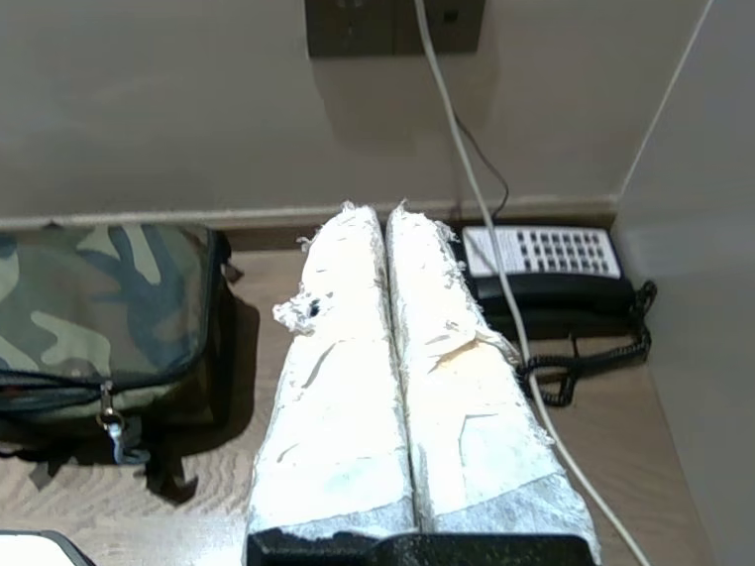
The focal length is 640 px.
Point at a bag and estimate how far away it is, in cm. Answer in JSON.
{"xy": [70, 336], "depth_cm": 65.8}
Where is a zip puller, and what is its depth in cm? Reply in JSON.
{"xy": [123, 430], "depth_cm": 65.3}
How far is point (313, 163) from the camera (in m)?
0.800
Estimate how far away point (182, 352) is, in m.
0.644
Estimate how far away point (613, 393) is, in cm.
77.3
